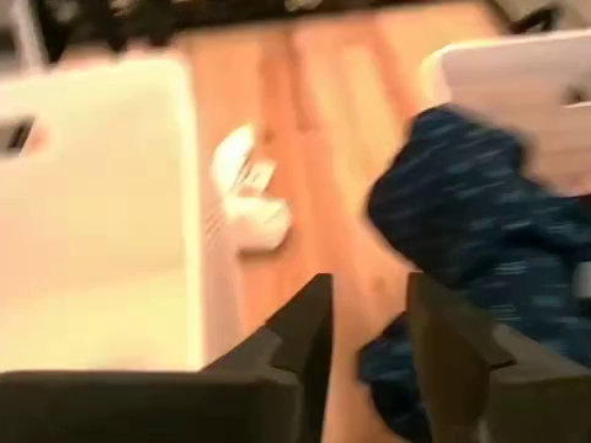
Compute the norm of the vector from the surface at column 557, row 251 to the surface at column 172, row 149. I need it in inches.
Roughly 10.1 inches

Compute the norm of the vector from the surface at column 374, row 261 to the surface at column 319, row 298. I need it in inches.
Roughly 12.9 inches

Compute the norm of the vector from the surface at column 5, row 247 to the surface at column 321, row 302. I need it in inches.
Roughly 14.0 inches

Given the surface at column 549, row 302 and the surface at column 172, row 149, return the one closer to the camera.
The surface at column 549, row 302

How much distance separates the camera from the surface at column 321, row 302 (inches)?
Roughly 3.3 inches

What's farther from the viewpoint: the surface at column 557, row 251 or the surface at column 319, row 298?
The surface at column 557, row 251

